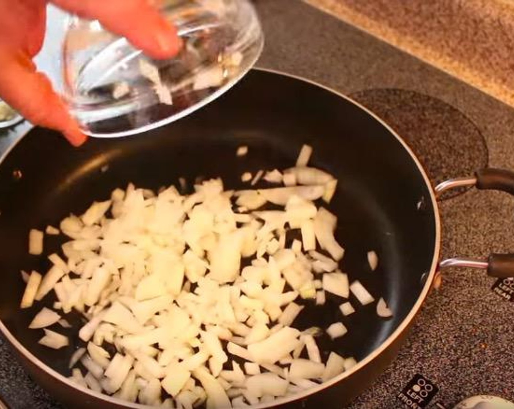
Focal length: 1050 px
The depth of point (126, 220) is 61 centimetres.
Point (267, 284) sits 58 centimetres from the camera.
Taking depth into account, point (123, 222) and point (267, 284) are 9 centimetres apart.
